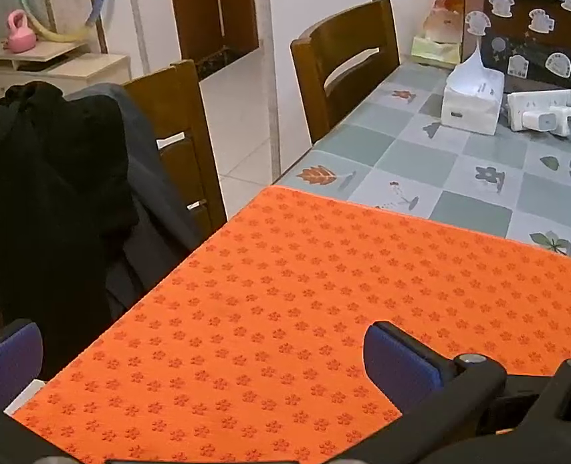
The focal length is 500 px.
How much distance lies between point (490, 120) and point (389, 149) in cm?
18.4

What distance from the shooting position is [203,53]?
345.9 cm

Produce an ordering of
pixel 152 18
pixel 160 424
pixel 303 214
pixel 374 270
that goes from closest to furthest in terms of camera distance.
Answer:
pixel 160 424
pixel 374 270
pixel 303 214
pixel 152 18

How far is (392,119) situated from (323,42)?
0.655 ft

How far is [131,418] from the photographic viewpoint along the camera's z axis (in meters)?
0.37

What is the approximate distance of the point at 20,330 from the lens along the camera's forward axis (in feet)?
0.35

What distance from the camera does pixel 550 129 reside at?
0.71 meters

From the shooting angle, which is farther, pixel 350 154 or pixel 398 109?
pixel 398 109

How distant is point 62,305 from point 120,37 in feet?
8.35

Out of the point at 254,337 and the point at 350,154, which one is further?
the point at 350,154

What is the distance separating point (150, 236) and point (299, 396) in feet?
1.13

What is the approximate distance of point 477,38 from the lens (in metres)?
0.84

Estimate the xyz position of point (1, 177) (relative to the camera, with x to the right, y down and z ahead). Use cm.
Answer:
(-30.0, -5.6, 46.5)

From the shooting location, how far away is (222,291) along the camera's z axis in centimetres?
48.9

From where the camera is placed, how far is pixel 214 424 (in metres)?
0.37

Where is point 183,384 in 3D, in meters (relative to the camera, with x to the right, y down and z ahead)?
(-0.083, 0.129, 0.402)

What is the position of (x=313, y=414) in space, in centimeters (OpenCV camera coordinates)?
(2.5, 14.4, 37.7)

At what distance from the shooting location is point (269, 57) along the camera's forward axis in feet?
4.46

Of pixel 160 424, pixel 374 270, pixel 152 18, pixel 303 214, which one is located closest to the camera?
pixel 160 424

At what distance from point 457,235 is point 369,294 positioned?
144mm

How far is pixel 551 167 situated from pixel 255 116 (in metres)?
2.13

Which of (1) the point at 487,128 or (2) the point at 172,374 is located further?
(1) the point at 487,128

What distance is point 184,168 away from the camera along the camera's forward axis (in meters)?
0.74
